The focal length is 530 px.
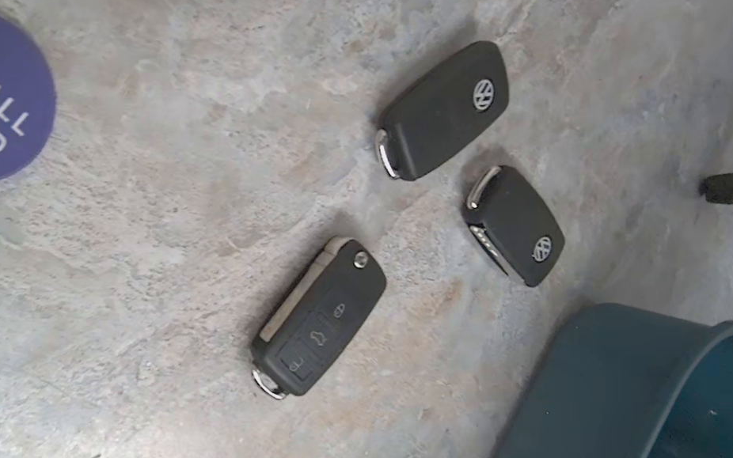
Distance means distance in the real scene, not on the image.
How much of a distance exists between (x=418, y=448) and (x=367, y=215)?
0.424 feet

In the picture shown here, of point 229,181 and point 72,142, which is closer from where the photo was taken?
point 72,142

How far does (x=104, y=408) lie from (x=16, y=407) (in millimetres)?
31

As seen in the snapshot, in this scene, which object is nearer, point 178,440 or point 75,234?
point 75,234

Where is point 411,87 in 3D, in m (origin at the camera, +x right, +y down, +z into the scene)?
(0.016, -0.055, 0.233)

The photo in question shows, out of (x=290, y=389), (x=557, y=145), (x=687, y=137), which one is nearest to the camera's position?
(x=290, y=389)

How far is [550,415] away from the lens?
12.96 inches

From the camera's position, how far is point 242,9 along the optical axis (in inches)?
7.15

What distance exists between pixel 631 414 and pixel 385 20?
211 mm

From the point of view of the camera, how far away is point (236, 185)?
0.196 meters

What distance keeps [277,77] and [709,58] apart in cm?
29.6

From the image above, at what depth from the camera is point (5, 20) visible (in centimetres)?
13.0

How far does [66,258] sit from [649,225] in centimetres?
35.1

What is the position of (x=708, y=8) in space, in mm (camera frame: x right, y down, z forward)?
(184, -119, 371)

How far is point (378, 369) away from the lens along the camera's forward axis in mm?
268

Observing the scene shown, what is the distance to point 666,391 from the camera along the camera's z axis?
11.79 inches

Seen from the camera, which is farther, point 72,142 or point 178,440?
point 178,440

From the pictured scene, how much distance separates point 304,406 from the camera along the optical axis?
0.796 feet

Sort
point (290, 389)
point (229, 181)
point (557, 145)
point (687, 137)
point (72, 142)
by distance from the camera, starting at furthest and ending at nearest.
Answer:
point (687, 137) → point (557, 145) → point (290, 389) → point (229, 181) → point (72, 142)

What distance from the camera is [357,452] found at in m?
0.272

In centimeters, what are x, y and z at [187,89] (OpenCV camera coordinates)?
(-6.2, -4.5, 17.5)

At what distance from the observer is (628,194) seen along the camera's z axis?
0.368 meters

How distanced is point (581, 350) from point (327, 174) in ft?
0.614
